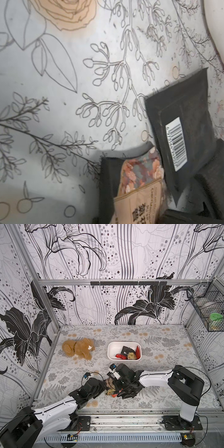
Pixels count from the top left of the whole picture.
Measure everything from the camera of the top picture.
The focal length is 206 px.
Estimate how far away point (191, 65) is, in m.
0.172
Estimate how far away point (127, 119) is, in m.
0.124
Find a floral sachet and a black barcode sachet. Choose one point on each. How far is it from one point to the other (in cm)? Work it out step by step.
Floral sachet: pixel (136, 203), depth ≈ 12.3 cm
Black barcode sachet: pixel (177, 130), depth ≈ 15.5 cm
Offset in the image plane ≈ 5.3 cm
Depth offset = 15.5 - 12.3 = 3.2 cm
Total distance = √(offset in the image plane² + depth offset²) = √(5.3² + 3.2²) = 6.2 cm
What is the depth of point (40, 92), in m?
0.086
